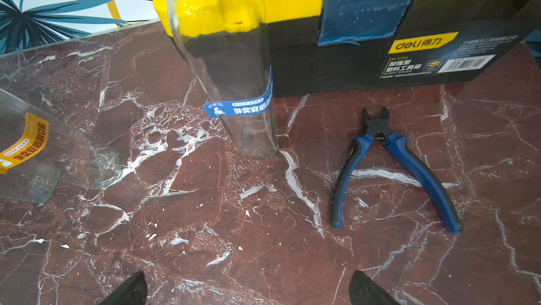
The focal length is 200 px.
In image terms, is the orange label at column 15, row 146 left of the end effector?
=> Yes.
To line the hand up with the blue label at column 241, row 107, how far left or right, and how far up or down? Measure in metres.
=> left: 0.006, up: 0.051
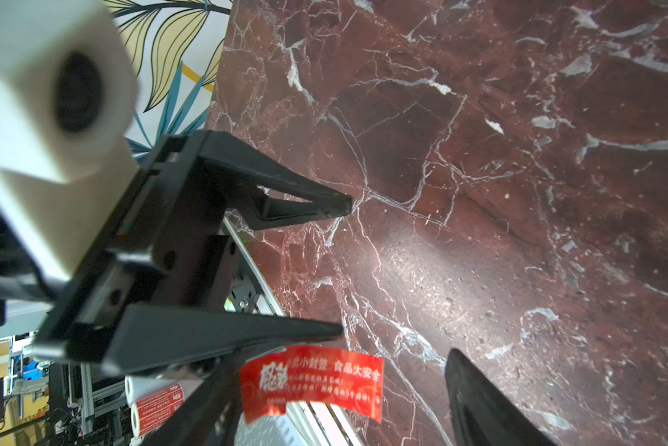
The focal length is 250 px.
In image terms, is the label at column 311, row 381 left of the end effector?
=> Yes.
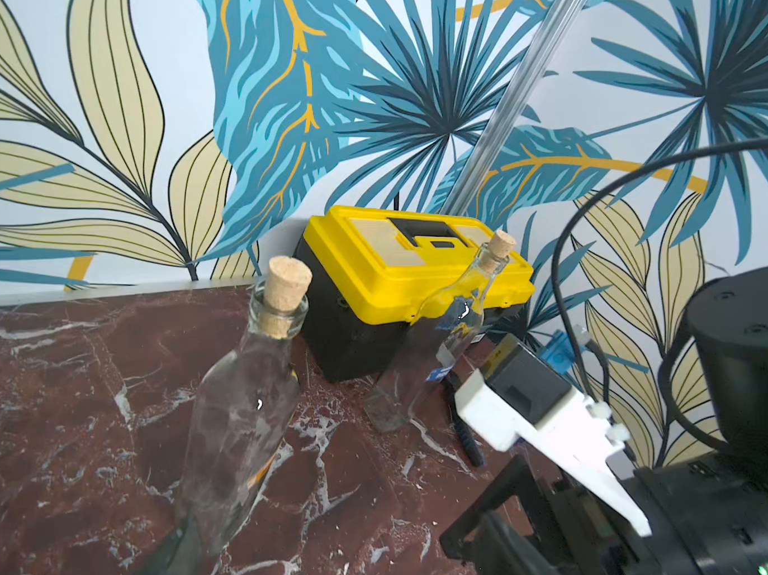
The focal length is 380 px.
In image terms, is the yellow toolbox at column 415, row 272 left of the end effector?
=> No.
